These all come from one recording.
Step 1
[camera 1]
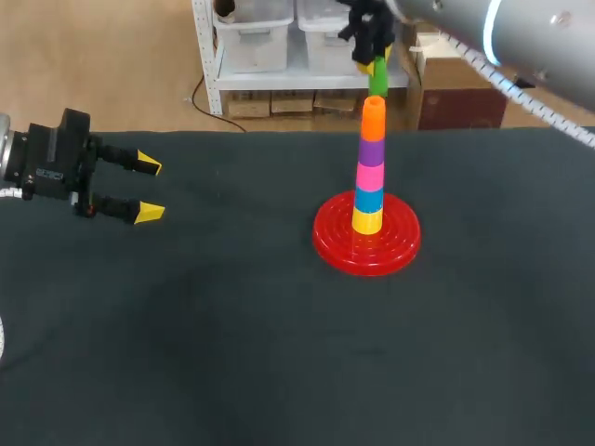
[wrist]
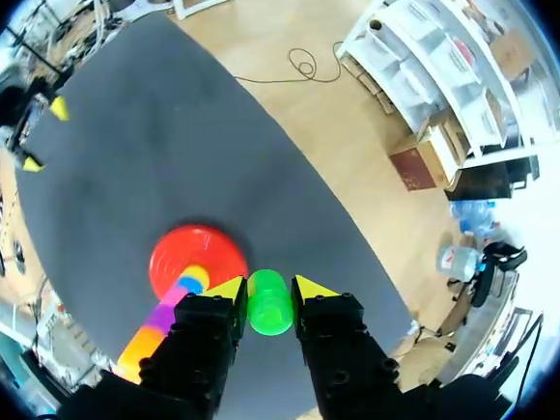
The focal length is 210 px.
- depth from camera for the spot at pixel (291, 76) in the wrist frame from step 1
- About 110.0 centimetres from the camera.
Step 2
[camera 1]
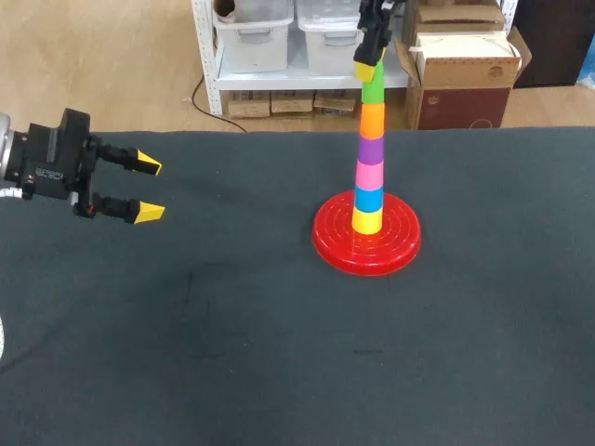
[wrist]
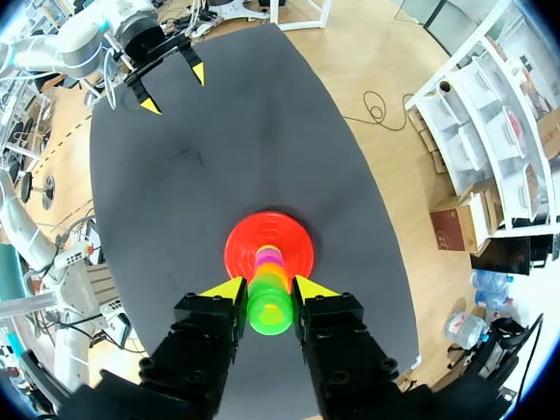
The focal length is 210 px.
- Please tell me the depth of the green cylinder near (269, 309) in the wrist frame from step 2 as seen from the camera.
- 10.5 centimetres or so.
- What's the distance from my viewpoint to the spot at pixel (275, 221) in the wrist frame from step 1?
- About 34.1 centimetres from the camera.
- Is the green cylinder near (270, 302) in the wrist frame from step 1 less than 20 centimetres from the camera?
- yes
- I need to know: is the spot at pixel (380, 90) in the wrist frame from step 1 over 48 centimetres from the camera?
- yes
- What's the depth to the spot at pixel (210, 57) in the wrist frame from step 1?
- Approximately 30.5 centimetres.
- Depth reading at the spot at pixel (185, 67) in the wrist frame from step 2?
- 42.4 centimetres from the camera.
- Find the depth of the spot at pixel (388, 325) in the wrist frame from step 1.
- 40.0 centimetres.
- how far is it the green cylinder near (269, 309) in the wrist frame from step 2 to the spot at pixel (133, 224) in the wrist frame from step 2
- Around 44.0 centimetres, point to point.
